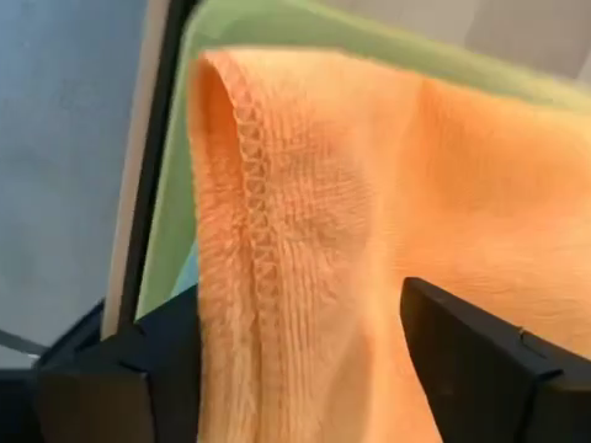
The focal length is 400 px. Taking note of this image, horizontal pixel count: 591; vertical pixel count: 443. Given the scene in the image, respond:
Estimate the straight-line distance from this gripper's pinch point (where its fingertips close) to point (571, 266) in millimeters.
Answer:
95

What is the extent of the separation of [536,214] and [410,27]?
87 mm

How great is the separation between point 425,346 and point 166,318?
57 millimetres

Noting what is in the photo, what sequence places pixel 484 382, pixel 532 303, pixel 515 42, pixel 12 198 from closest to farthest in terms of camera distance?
pixel 484 382, pixel 532 303, pixel 515 42, pixel 12 198

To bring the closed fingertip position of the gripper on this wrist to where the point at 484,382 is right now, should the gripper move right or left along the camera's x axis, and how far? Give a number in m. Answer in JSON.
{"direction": "right", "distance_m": 0.027}

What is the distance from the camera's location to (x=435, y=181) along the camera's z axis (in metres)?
0.140

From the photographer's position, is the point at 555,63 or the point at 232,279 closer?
the point at 232,279

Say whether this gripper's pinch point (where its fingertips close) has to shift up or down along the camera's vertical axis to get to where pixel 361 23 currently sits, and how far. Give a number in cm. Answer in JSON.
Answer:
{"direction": "up", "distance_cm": 10.0}

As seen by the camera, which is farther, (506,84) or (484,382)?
(506,84)

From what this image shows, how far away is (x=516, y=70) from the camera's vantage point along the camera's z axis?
0.162 meters

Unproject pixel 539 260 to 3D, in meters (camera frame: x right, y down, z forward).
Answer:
(0.084, 0.013, 0.140)

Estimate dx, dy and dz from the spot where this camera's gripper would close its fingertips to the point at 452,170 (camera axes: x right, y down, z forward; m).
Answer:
(0.048, -0.038, 0.031)

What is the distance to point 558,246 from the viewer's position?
0.141m

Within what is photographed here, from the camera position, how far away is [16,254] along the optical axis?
975 mm

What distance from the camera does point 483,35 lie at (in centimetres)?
16.0

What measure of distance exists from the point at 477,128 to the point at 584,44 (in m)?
0.064

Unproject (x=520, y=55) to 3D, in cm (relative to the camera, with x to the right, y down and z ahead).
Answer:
(8.9, -6.5, 16.0)

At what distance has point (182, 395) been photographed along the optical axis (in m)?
0.065

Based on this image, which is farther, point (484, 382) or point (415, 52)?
point (415, 52)

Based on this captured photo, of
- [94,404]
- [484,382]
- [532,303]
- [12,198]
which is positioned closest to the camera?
[94,404]

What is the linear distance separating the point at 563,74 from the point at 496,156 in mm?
55

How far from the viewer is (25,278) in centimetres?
99.8

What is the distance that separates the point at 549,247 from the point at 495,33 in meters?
0.086

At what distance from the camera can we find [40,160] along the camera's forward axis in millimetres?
875

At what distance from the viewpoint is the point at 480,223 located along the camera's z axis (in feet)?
0.466

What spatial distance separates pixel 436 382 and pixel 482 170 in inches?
3.23

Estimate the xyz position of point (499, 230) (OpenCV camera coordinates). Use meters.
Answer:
(0.071, 0.003, 0.142)
